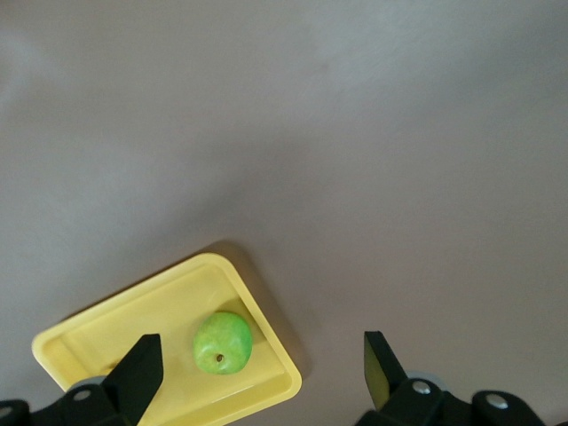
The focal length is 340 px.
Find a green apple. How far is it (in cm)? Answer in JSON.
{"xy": [224, 337], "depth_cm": 44.1}
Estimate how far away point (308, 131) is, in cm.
42.1
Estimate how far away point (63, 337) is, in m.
0.509
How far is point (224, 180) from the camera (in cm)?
44.1
